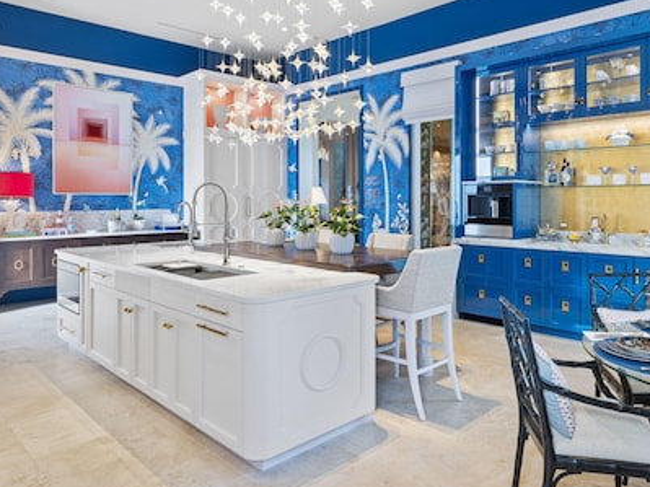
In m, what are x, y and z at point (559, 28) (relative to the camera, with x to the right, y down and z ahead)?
(2.28, -2.08, 4.61)

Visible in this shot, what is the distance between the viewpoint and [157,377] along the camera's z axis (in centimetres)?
310

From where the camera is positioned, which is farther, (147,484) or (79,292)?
(79,292)

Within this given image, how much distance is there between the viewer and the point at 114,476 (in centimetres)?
256

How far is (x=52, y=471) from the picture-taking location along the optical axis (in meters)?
2.61

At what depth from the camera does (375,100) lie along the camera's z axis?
6.61 meters

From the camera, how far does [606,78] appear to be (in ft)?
14.4

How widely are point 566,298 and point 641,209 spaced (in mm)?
1128

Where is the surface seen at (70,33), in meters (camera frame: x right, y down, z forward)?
(-3.18, -2.67, 6.48)

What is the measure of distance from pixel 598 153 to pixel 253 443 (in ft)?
13.8

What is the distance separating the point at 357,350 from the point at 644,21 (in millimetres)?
3770

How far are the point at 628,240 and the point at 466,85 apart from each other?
2301mm

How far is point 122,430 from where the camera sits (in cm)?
301

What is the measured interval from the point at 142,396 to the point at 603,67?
469cm

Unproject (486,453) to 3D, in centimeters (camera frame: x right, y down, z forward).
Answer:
(84, 107, 263)

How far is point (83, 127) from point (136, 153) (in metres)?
0.73

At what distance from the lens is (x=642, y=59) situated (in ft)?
13.5

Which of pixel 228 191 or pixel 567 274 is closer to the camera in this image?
pixel 567 274

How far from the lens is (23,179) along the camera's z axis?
5852mm

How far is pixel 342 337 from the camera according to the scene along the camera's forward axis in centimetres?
275

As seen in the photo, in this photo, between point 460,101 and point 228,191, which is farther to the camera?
point 228,191

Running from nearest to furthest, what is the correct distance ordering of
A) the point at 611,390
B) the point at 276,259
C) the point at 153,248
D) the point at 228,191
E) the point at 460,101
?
the point at 611,390
the point at 276,259
the point at 153,248
the point at 460,101
the point at 228,191

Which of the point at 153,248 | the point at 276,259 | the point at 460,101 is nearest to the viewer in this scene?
the point at 276,259
